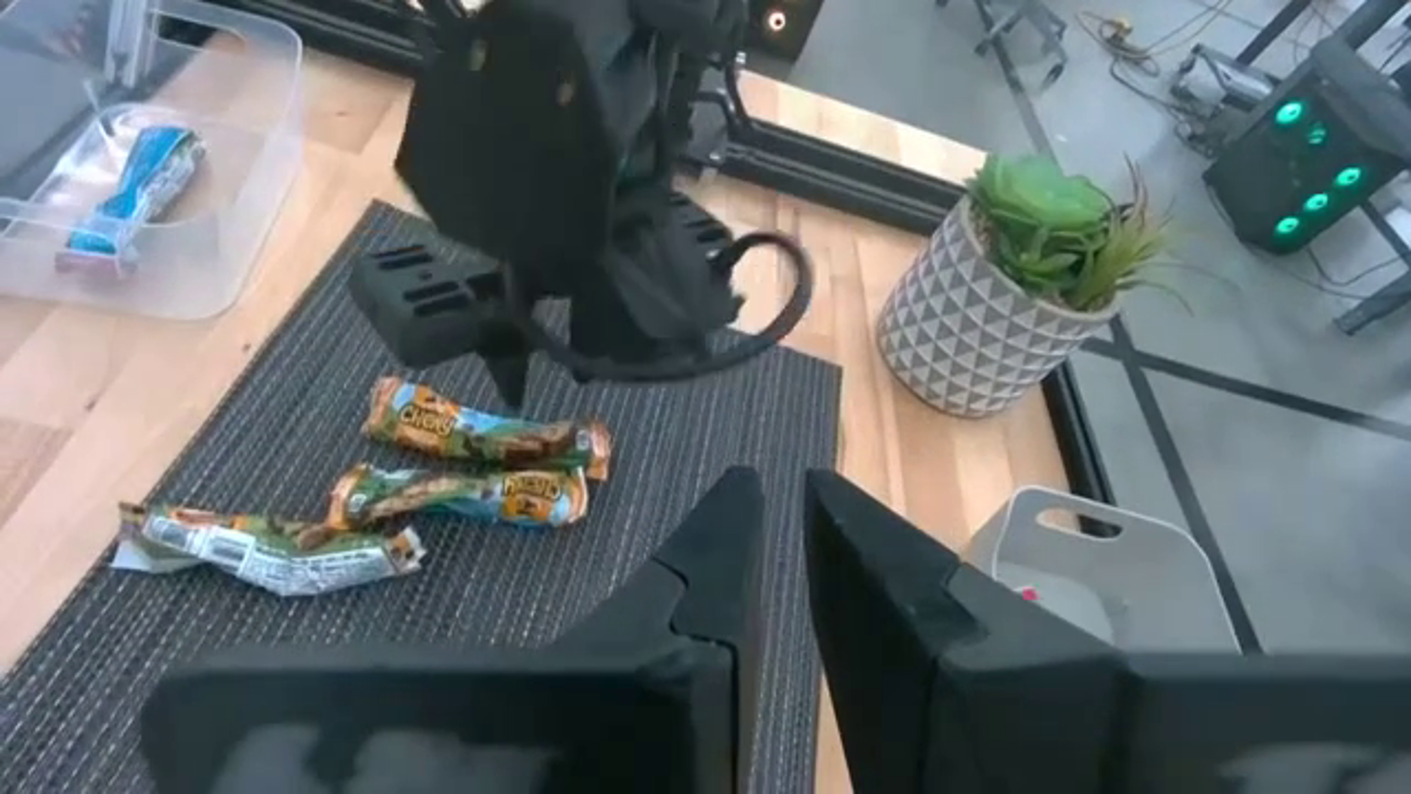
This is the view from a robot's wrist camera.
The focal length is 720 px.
> Would a small pan to the right move the potted plant closer to the edge of the picture?
no
> Pushing the potted plant rightward: does that bring it nearer the image centre?
no
